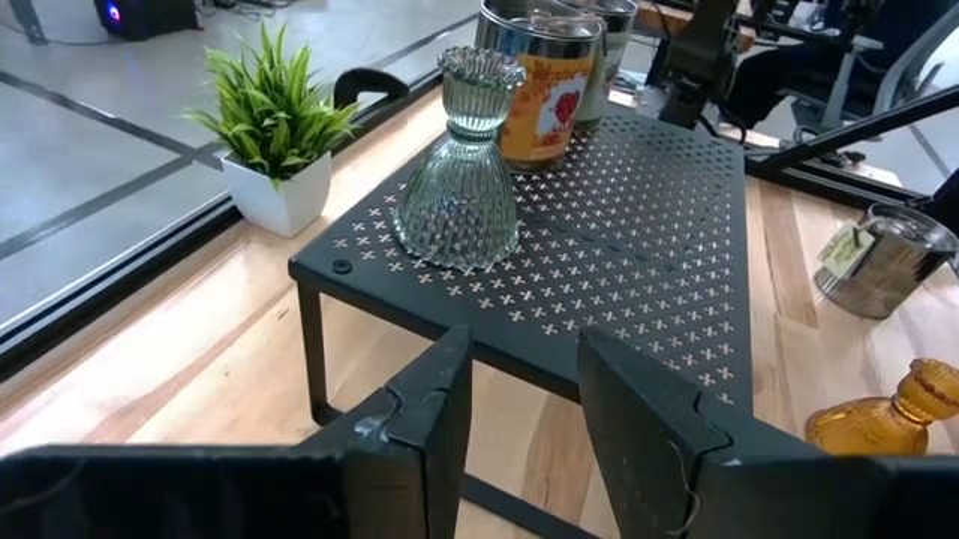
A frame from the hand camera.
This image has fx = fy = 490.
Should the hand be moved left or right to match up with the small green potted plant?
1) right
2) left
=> 2) left
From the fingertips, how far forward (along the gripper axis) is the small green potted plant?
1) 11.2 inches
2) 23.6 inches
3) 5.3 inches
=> 1) 11.2 inches
